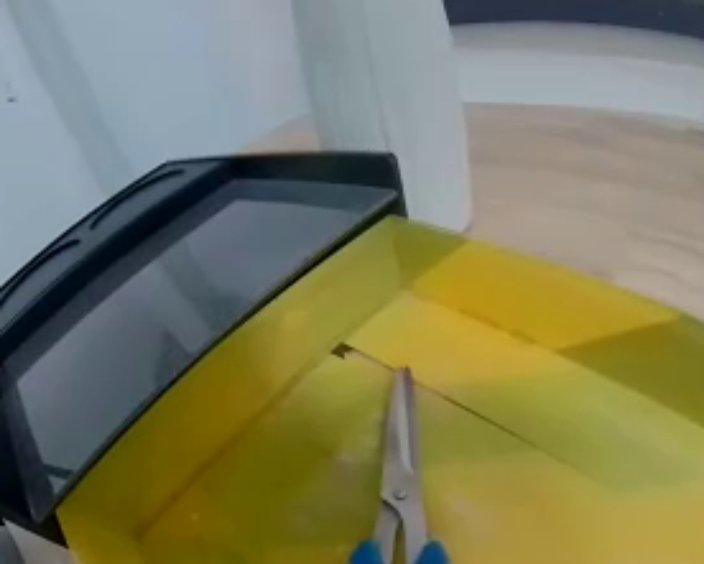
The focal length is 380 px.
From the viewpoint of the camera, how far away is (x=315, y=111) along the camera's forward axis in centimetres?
23.7

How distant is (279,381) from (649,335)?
15.7cm

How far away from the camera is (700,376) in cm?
11.1

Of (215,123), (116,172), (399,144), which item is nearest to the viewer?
(399,144)

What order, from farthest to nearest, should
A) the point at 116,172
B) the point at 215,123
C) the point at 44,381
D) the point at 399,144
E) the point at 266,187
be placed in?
the point at 116,172 > the point at 215,123 > the point at 266,187 > the point at 399,144 > the point at 44,381

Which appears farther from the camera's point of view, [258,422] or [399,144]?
[399,144]

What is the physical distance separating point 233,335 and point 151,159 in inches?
52.66

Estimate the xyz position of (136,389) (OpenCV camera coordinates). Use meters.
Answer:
(-0.085, 0.037, 0.137)

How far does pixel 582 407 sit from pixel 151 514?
190 mm

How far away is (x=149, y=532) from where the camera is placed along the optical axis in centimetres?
13.1

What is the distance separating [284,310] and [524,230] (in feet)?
0.601

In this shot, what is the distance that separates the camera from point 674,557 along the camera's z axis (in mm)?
81

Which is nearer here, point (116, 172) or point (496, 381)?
point (496, 381)

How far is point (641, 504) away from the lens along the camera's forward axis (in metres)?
0.099

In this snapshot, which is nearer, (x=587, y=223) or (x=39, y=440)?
(x=39, y=440)

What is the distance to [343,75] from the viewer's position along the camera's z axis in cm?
21.1

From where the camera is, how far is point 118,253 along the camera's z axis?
23.6 centimetres

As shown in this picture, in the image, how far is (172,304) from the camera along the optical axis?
177 millimetres

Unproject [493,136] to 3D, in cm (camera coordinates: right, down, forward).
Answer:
(15.4, -17.0, 43.6)

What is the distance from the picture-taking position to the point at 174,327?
162 millimetres

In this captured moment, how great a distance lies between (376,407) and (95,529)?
0.124m

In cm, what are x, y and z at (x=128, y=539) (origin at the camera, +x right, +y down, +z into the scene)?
(-9.7, 9.9, 12.3)

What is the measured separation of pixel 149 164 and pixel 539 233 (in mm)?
1333
